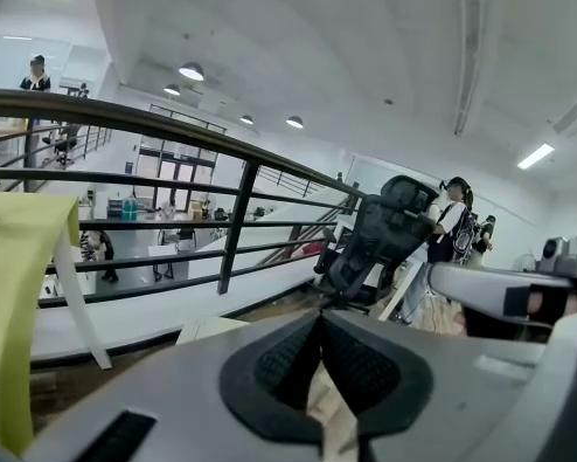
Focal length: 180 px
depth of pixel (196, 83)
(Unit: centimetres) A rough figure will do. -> The camera is 425 cm from pixel (196, 83).
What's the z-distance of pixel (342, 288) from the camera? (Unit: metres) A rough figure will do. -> The depth is 1.05 m.
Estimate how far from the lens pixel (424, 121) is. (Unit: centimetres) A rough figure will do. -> I'd say 319 cm.
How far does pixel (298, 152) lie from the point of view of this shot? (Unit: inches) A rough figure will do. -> Around 216 in.
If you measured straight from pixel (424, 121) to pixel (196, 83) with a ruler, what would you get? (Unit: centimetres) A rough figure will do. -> About 664 cm, straight-line.
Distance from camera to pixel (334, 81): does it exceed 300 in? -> no
